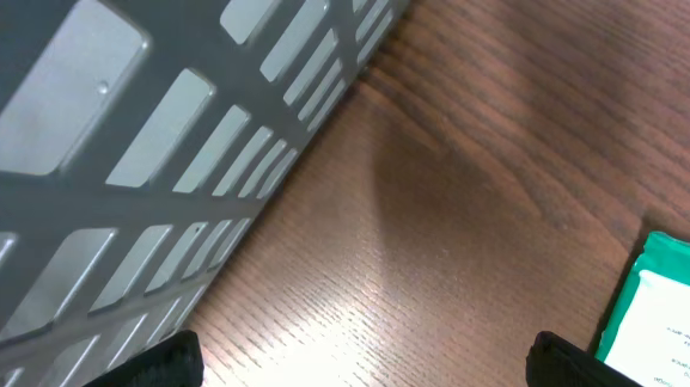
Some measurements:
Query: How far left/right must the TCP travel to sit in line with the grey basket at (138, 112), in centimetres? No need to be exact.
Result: 5 cm to the left
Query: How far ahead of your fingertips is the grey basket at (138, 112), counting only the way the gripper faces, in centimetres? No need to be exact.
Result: Approx. 1 cm
